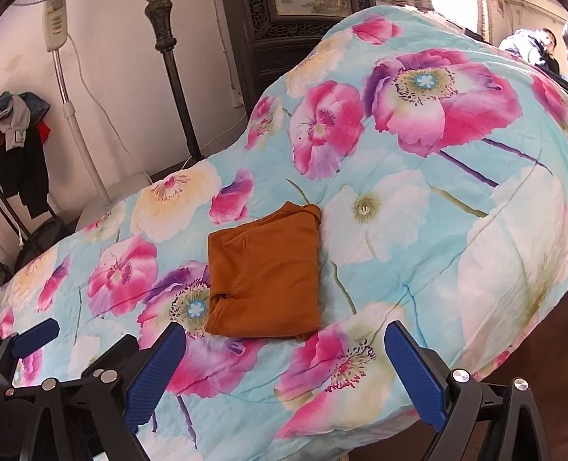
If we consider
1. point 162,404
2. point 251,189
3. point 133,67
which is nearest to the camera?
point 162,404

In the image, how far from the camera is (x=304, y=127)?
0.454 metres

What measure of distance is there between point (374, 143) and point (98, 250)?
0.604 m

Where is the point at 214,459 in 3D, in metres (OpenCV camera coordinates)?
(-0.071, 0.223, 0.159)

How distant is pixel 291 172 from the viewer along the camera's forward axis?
0.478 m

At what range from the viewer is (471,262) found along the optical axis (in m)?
0.171

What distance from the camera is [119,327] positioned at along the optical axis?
0.341 m

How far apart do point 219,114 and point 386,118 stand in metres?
0.837

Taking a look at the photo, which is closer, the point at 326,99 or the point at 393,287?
the point at 393,287

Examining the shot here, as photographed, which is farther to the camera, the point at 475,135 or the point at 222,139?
the point at 222,139

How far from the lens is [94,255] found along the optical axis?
456 mm

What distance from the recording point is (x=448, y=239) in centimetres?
20.1

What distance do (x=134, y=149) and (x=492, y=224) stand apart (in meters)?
1.081

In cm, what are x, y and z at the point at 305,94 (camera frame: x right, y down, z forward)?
(4.3, -27.8, 44.9)

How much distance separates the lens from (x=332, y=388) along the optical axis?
0.191m

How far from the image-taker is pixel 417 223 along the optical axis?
24.0 centimetres

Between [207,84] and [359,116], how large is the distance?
0.777 metres

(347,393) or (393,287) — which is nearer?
(347,393)

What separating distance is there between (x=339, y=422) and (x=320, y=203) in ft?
1.035

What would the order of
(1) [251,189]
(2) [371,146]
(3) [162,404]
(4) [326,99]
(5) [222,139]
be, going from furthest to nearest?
(5) [222,139] → (1) [251,189] → (4) [326,99] → (2) [371,146] → (3) [162,404]

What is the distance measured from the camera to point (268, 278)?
320 millimetres

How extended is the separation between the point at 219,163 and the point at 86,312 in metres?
0.480

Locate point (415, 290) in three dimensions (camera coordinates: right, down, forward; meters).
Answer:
(0.127, 0.055, 0.209)
